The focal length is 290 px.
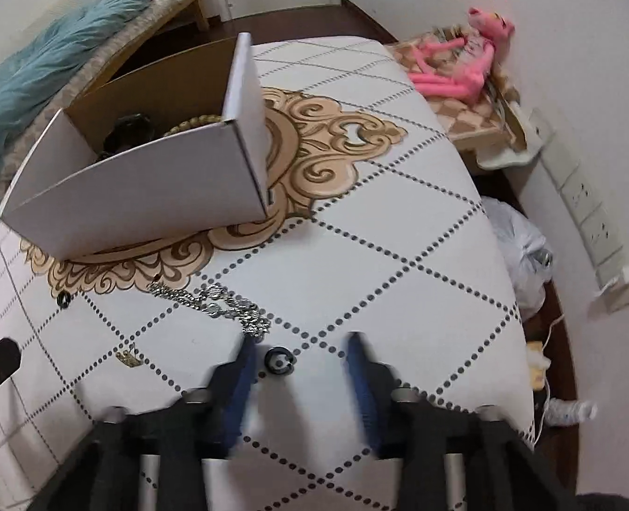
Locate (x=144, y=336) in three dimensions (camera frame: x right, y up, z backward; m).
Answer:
(-0.093, -0.044, -0.135)

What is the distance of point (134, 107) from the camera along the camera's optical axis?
0.182 meters

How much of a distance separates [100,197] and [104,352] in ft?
0.296

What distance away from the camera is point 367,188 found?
0.553 feet

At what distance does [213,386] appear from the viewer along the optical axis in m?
0.080

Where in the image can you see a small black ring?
(278, 361)

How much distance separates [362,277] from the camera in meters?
0.143

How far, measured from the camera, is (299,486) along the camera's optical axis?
0.323 ft

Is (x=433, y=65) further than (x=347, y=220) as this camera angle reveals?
Yes

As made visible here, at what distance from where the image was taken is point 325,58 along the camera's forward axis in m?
0.255

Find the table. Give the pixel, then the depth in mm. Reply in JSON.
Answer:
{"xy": [396, 240], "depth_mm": 151}

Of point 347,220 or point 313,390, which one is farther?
point 347,220

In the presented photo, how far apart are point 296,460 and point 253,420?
0.027 metres

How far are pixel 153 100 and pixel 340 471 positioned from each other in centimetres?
27.6

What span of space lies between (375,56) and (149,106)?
0.233 metres

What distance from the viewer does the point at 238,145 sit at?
110mm

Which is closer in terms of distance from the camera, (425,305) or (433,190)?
(425,305)

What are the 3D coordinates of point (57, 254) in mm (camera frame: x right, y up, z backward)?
(-193, 4, -152)

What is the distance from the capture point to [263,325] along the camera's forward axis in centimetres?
13.4
